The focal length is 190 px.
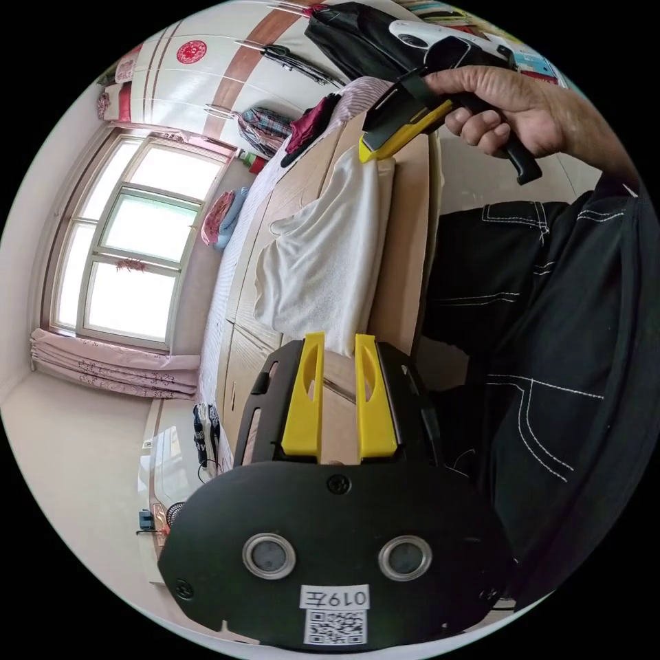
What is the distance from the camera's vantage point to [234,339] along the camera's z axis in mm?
861

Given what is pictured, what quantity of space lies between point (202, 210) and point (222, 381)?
2.676m

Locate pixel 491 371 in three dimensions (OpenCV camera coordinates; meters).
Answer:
(0.201, 0.047, 0.191)

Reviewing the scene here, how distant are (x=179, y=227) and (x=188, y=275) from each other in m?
0.908

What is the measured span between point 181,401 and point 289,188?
2820 millimetres

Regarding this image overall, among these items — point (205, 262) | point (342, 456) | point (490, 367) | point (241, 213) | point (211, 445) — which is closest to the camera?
point (490, 367)

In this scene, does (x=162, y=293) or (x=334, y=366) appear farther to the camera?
(x=162, y=293)

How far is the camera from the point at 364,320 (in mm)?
249

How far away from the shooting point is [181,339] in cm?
220.8

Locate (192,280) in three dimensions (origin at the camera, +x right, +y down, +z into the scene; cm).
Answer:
(-194.8, -73.9, 222.4)

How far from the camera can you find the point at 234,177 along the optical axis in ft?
7.254

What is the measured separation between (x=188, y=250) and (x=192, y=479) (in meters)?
2.781

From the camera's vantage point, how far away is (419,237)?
0.217 m

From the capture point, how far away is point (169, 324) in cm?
213.7

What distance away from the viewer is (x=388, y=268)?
25.0 centimetres

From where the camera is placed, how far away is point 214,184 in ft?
6.912

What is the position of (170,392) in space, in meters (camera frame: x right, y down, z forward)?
(-2.223, 0.800, 2.029)

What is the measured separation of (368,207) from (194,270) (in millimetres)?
2883

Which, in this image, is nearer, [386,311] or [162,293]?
[386,311]

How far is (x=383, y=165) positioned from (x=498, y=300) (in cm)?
27.4

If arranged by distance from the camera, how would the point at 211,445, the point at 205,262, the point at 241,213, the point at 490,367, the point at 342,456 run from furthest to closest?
the point at 205,262, the point at 241,213, the point at 211,445, the point at 342,456, the point at 490,367

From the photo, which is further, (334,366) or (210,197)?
(210,197)

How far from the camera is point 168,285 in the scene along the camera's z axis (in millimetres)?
2209
